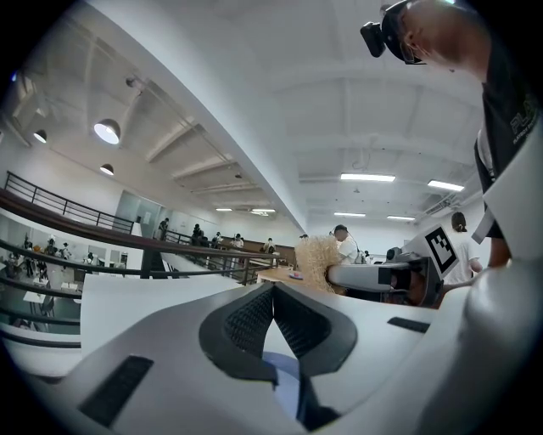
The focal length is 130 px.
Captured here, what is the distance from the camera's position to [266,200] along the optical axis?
6268mm

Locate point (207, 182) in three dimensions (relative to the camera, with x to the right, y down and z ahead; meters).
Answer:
(-2.991, -1.724, 5.538)

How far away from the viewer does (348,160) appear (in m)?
3.116

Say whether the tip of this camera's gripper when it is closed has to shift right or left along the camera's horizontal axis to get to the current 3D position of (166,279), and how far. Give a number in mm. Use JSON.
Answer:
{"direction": "left", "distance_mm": 715}

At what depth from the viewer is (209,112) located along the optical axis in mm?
953

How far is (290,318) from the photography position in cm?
8.0

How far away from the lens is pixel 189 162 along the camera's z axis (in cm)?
440.7

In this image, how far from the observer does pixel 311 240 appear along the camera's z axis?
0.512 feet

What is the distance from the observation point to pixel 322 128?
248.1 centimetres

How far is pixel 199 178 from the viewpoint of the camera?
5338 mm

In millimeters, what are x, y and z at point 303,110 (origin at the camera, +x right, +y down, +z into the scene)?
(674, -2280, 2195)

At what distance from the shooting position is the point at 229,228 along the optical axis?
6.643m

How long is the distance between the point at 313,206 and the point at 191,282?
18.939ft

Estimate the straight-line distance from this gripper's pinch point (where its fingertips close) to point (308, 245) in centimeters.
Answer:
6.2

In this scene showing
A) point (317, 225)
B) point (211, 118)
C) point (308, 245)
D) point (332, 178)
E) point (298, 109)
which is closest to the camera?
point (308, 245)

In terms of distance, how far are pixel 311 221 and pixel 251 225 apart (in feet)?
10.201

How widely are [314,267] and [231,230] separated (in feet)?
22.492

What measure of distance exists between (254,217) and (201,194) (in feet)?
10.544

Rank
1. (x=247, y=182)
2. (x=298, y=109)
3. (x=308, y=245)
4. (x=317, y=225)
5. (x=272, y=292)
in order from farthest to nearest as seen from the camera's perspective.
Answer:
(x=317, y=225) > (x=247, y=182) > (x=298, y=109) > (x=308, y=245) > (x=272, y=292)

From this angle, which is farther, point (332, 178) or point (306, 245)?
point (332, 178)

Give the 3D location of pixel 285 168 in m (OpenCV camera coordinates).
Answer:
(0.345, -1.228, 2.998)

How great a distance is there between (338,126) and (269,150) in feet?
5.782

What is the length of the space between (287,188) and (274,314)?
3.206 m

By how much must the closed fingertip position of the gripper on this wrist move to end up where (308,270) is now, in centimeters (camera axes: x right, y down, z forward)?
(3.6, 0.8, 3.4)

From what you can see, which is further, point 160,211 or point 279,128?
point 160,211

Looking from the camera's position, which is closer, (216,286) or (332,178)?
(216,286)

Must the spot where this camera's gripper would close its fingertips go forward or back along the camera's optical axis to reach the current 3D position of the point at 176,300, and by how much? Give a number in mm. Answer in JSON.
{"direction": "forward", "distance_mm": 376}
